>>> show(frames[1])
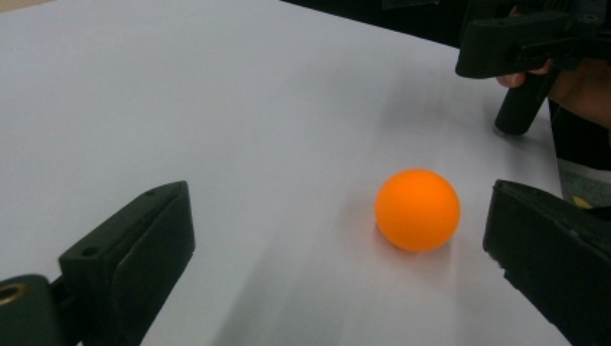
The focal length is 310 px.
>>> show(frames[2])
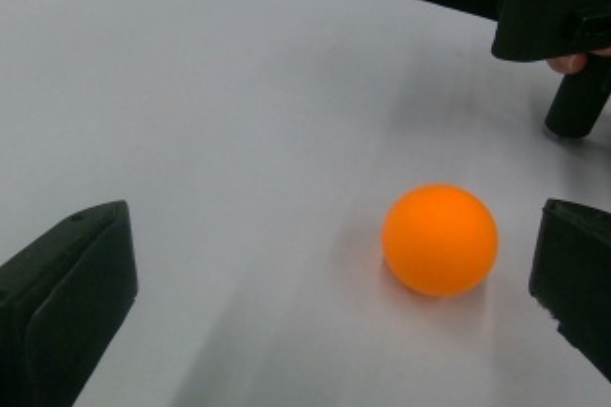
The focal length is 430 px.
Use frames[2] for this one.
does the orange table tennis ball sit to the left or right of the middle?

Right

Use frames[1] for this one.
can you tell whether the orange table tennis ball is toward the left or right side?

Right

